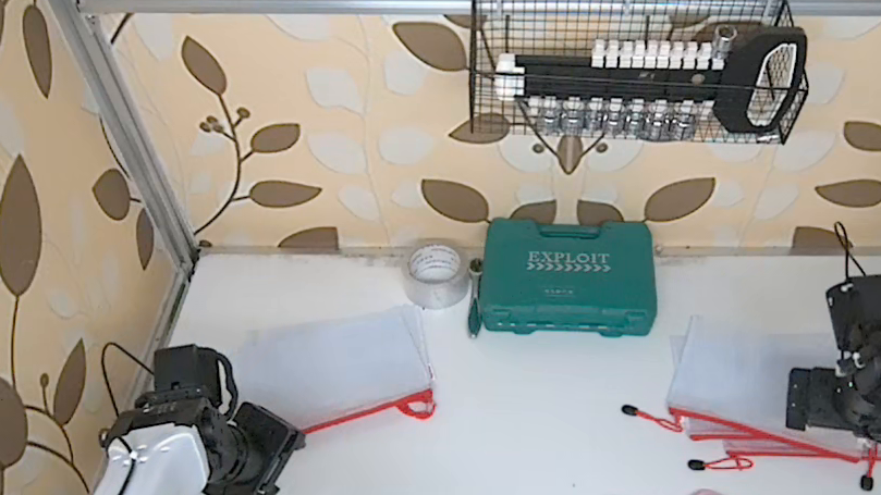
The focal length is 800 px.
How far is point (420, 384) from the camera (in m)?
1.059
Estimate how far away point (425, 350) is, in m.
1.106
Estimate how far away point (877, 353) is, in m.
0.679
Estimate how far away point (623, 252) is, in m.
1.209
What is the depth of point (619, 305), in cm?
109.5
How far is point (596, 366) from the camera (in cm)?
110.1
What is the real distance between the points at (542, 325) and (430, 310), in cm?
17.0
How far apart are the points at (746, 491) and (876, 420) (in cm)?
23.0
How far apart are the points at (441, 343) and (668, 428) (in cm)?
33.1
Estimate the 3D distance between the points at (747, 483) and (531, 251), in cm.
43.7
